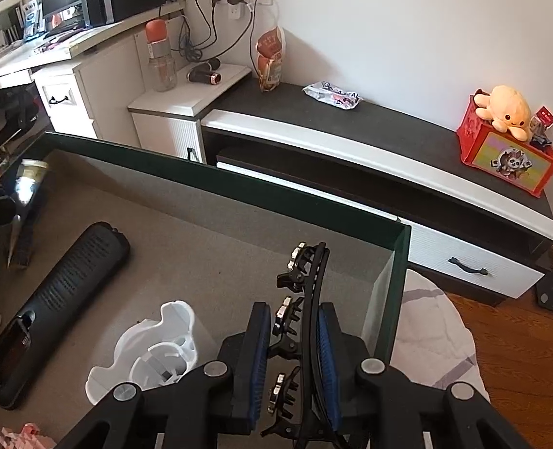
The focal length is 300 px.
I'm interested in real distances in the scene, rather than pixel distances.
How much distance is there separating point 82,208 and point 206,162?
808 mm

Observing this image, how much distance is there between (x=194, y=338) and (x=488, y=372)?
3.587 ft

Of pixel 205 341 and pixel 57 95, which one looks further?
pixel 57 95

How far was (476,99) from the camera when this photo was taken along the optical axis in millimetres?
691

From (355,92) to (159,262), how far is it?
1.01 m

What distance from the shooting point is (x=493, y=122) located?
64.7 cm

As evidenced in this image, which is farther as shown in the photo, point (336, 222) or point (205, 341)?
point (336, 222)

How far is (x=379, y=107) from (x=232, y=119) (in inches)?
19.87

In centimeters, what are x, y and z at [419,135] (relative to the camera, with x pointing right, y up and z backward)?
(45.4, 29.1, -85.1)

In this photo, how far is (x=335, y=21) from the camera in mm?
808

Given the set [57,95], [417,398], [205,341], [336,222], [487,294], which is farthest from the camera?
[487,294]

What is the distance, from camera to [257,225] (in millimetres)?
171

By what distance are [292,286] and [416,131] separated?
3.023ft

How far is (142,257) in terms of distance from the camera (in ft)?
0.59

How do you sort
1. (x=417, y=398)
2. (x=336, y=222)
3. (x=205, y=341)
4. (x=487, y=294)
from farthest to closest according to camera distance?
1. (x=487, y=294)
2. (x=336, y=222)
3. (x=205, y=341)
4. (x=417, y=398)

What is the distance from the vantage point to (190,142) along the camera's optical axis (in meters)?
0.92

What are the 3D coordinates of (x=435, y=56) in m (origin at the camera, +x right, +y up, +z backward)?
(0.506, 0.553, -0.757)

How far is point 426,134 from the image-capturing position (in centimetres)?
85.7

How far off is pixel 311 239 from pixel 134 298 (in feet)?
0.36

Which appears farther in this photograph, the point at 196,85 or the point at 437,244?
the point at 196,85

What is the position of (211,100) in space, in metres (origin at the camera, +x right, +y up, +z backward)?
(-0.213, 0.398, -0.891)

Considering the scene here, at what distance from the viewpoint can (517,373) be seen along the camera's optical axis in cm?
71.5

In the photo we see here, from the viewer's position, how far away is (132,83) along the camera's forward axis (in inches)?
34.06
